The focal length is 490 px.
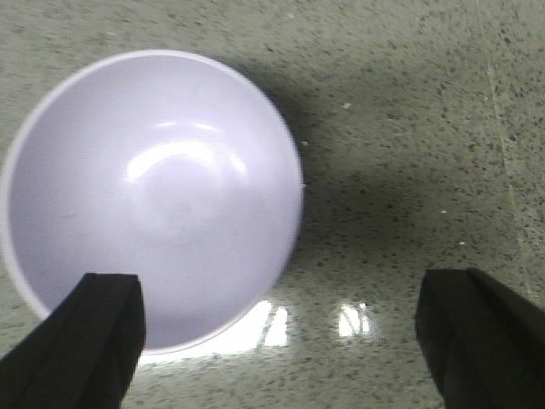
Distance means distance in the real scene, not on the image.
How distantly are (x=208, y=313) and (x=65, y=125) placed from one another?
111 millimetres

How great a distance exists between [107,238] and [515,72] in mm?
235

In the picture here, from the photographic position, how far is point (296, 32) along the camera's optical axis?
27.5 centimetres

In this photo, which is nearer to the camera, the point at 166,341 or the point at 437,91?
the point at 166,341

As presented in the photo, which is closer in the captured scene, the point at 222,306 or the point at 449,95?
the point at 222,306

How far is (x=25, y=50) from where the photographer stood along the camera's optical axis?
284 mm

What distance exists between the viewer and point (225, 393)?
0.269 meters

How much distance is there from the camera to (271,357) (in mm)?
268

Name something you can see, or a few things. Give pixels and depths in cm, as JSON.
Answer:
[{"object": "lavender bowl", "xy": [153, 196], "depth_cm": 26.1}]

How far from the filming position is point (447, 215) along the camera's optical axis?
0.872 ft

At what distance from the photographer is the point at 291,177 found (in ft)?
0.706

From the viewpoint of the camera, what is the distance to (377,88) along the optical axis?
0.890 feet

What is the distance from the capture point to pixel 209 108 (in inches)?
9.63

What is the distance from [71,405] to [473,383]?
0.061 m

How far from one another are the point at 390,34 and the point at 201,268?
16.5 cm

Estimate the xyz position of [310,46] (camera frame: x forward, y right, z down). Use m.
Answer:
(0.274, 0.021, -0.089)

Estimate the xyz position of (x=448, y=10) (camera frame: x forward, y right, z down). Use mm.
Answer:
(271, 98, -109)

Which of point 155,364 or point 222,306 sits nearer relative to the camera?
point 222,306
